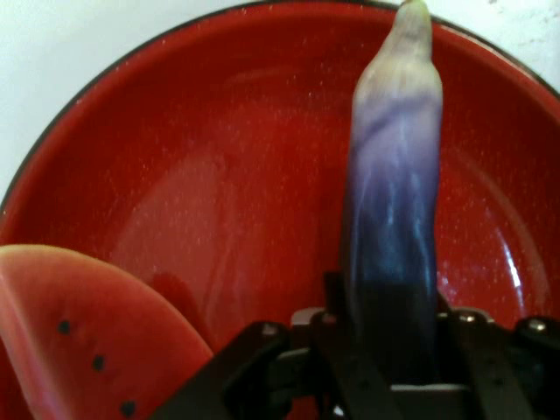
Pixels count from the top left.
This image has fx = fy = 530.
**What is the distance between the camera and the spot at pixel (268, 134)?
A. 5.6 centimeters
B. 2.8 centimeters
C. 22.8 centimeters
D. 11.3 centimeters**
C

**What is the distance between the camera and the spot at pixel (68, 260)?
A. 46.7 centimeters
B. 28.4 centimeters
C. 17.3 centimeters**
C

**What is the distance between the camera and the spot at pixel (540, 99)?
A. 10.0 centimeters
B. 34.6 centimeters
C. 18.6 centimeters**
C

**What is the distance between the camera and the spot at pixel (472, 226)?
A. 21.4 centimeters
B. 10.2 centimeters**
A

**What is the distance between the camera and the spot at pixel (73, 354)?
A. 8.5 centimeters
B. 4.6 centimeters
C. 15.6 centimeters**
C

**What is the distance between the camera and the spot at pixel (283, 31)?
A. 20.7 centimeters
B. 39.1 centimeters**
A

